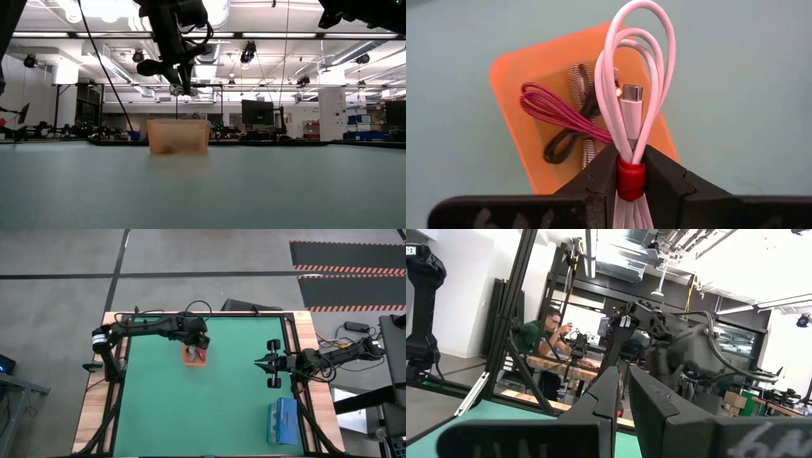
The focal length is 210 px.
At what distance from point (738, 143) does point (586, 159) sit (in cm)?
21.4

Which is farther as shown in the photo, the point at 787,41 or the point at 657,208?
the point at 787,41

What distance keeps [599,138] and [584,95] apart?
0.051 m

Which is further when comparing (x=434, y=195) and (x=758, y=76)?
(x=758, y=76)

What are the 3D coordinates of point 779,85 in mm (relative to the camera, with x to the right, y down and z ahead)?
(252, -47, 302)

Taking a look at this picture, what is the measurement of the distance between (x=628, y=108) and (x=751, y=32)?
1.007ft

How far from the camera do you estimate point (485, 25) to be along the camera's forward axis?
22.4 cm

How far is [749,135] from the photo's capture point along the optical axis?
288mm

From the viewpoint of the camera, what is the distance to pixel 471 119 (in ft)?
0.717

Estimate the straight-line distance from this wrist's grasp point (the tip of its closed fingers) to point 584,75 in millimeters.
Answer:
143

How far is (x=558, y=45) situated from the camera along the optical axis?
0.238 meters

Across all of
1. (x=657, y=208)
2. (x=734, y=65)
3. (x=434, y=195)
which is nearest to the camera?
(x=657, y=208)

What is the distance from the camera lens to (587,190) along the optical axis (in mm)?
60

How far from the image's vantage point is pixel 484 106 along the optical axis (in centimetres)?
22.2

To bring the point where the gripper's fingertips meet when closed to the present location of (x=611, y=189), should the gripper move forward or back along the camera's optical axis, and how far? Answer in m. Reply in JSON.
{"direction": "back", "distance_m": 0.047}

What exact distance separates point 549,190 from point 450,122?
0.417 feet

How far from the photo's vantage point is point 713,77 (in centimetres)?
28.0

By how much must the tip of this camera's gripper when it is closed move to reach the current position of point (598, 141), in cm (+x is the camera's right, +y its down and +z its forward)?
(-2.4, 0.9, 12.3)

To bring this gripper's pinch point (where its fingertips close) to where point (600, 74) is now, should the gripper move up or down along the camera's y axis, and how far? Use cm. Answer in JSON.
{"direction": "up", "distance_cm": 3.8}

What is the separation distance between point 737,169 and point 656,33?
21.5 centimetres

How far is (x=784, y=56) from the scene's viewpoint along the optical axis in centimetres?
30.5

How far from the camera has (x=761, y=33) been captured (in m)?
0.298

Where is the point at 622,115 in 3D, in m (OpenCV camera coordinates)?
(0.005, -0.001, 0.093)

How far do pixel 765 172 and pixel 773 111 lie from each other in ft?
0.293

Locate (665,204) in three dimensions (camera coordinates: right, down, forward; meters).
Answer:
(0.019, 0.030, 0.069)

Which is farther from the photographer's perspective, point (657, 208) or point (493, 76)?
point (493, 76)

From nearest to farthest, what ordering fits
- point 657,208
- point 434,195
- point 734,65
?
point 657,208 < point 434,195 < point 734,65
